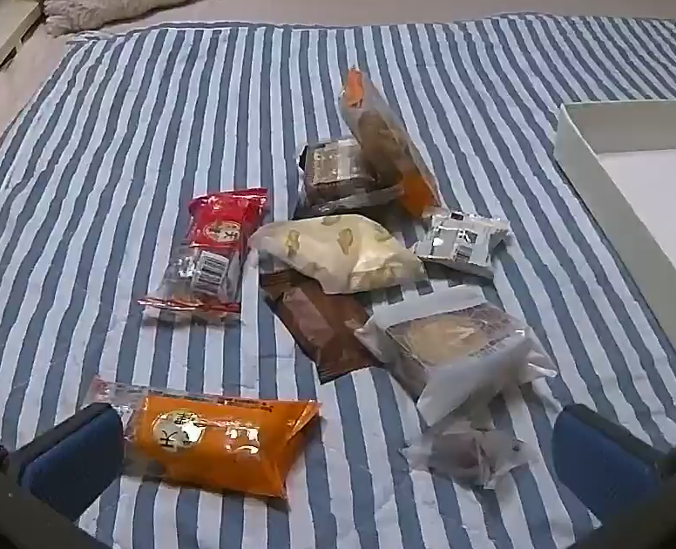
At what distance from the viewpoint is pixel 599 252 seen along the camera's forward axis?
17.52 inches

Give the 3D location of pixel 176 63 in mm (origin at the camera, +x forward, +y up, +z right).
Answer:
(658, 227, -174)

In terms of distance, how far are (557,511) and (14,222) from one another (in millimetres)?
425

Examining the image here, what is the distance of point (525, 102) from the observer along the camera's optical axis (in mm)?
608

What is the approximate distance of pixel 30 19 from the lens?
29.73 inches

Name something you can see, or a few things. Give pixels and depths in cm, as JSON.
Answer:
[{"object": "pale yellow bag", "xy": [341, 252], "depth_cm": 41.2}, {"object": "tall orange bag", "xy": [388, 145], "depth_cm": 44.6}, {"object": "brown packet", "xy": [319, 324], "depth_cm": 39.7}, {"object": "dark box", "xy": [336, 172], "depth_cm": 47.4}]

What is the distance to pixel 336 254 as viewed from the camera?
0.41m

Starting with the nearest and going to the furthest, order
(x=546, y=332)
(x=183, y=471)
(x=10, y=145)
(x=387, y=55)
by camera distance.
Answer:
(x=183, y=471) → (x=546, y=332) → (x=10, y=145) → (x=387, y=55)

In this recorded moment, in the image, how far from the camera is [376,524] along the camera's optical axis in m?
0.31

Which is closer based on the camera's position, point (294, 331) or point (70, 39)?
point (294, 331)

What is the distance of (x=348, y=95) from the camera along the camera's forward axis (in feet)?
1.43

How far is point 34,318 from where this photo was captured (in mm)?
397

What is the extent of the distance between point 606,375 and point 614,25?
0.57 m

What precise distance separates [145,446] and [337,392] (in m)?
0.11

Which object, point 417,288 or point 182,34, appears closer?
point 417,288

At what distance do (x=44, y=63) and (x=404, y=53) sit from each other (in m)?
0.42

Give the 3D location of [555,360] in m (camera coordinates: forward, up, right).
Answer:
(0.375, -0.052, 0.131)

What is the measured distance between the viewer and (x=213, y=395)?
33.9 cm
